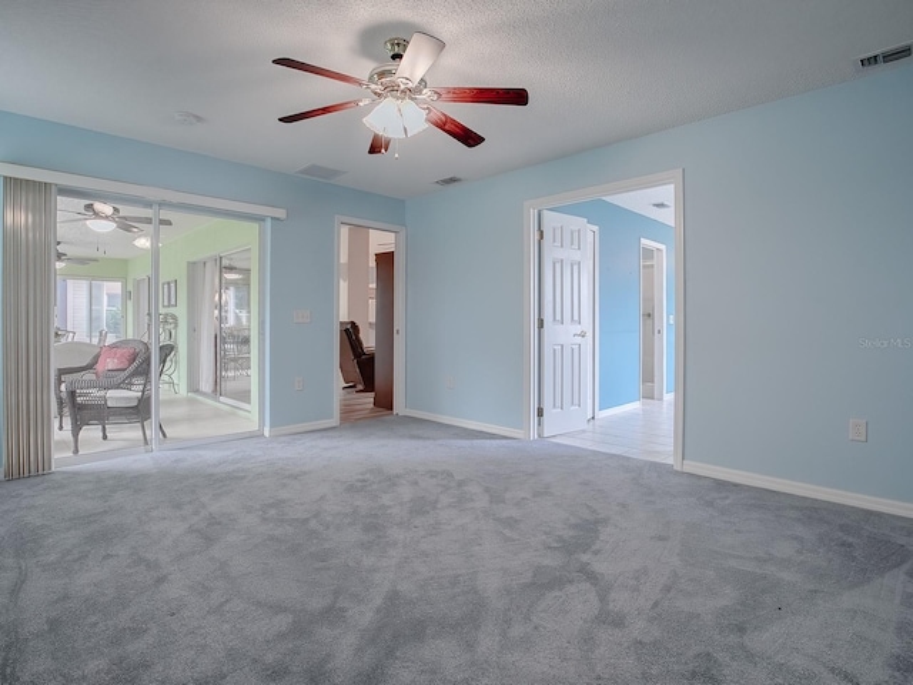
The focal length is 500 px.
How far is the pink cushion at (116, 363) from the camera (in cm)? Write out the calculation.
Edges: (96, 363), (137, 353)
Actual size ≈ 33.9 cm
Apparent size = √((137 − 96)² + (363 − 353)²) = 42 px
Depth = focal length × actual size / apparent size = 500 × 33.9 / 42 = 403.6 cm
